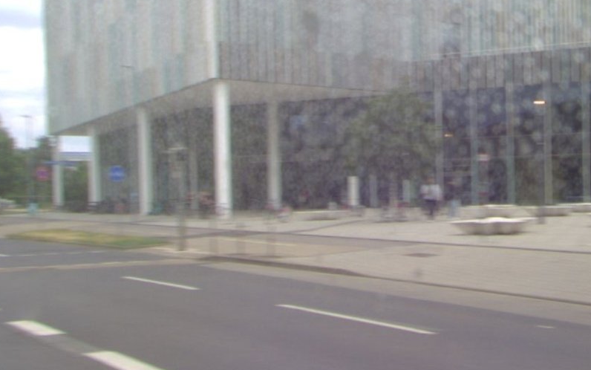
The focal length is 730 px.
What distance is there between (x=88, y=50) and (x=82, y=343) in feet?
211

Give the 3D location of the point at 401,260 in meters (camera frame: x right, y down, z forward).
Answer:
(2.47, 1.69, 16.75)

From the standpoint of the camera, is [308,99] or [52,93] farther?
[52,93]

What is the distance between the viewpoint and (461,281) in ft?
43.6

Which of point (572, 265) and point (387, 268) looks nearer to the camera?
point (572, 265)

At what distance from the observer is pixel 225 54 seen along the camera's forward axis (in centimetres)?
4488

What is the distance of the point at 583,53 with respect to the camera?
46.0 meters

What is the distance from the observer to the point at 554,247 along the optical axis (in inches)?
682

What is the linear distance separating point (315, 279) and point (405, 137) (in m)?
16.8

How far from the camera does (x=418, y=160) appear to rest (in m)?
31.9

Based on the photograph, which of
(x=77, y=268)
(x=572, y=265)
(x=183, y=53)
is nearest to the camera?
(x=572, y=265)

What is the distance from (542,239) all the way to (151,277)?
417 inches

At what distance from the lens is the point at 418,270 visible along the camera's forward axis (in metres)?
15.0

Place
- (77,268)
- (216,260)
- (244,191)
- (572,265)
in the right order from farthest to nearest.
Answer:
1. (244,191)
2. (216,260)
3. (77,268)
4. (572,265)

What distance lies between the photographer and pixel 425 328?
8783mm

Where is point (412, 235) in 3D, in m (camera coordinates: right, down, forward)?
(3.88, 1.61, 23.81)

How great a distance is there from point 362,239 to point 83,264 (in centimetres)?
837

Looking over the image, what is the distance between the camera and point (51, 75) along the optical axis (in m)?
82.1

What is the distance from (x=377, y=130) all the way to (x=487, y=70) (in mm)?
20917

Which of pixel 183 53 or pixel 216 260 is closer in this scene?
pixel 216 260

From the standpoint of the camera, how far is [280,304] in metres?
11.2

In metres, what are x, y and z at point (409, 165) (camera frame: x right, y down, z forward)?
(4.91, -0.82, 31.00)

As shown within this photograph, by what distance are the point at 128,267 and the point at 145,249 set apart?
21.0ft
